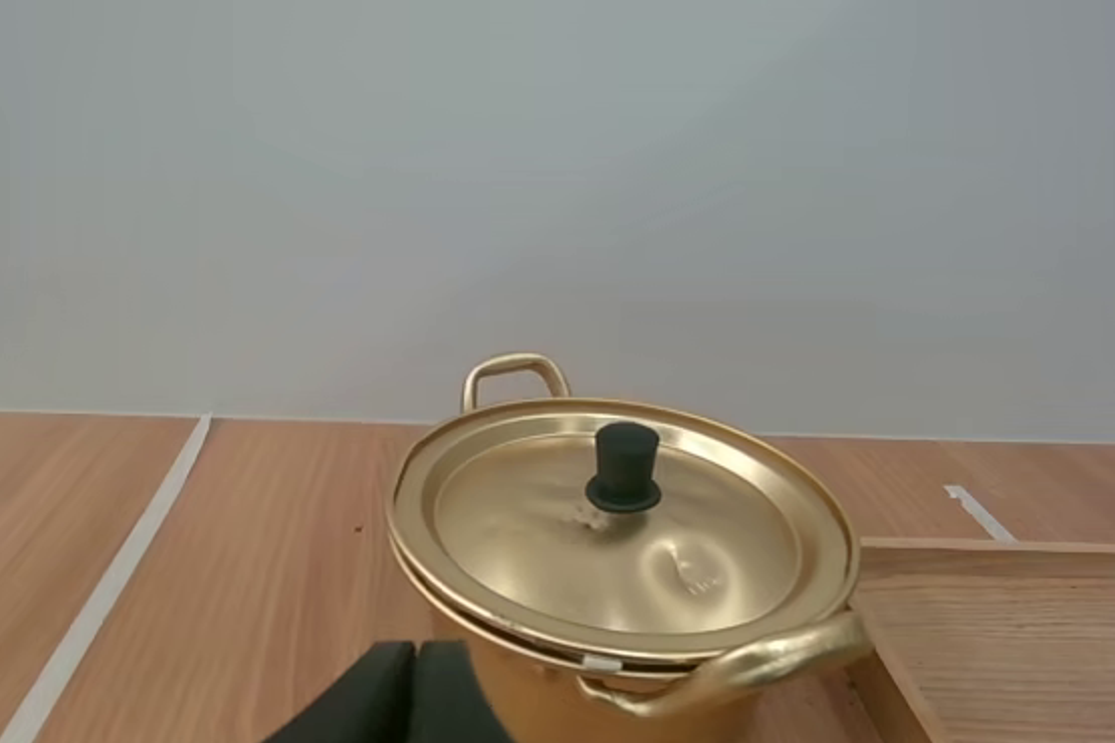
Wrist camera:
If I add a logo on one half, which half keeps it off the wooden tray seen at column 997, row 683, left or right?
left
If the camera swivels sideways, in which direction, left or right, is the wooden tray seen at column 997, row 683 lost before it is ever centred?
left
